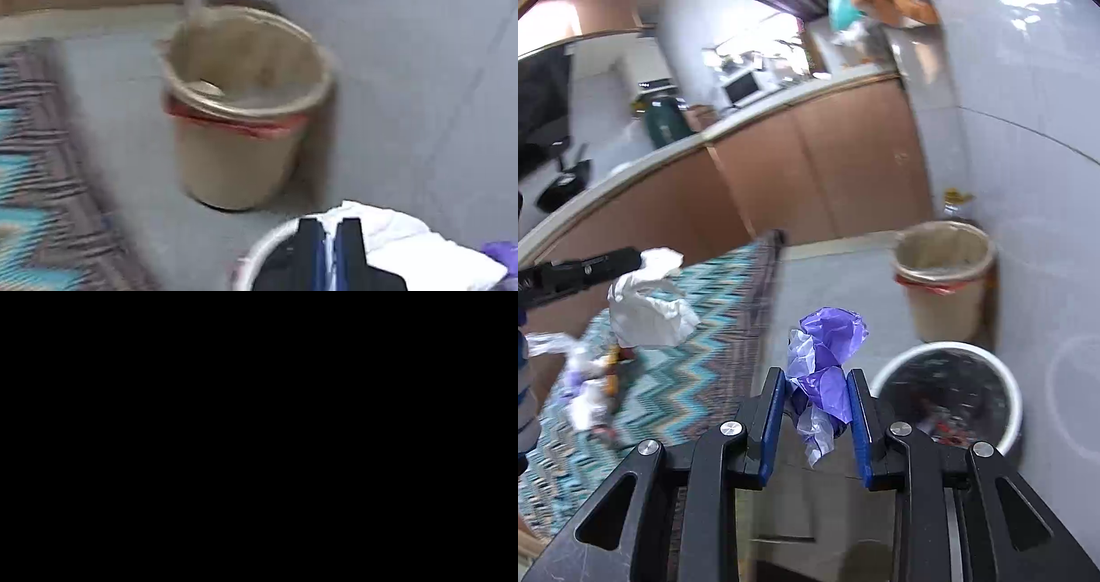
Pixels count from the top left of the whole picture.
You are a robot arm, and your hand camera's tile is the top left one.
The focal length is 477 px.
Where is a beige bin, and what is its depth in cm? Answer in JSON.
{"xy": [244, 119], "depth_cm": 63.2}
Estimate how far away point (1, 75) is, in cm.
29.8
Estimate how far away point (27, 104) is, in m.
0.290
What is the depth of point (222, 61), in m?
0.834
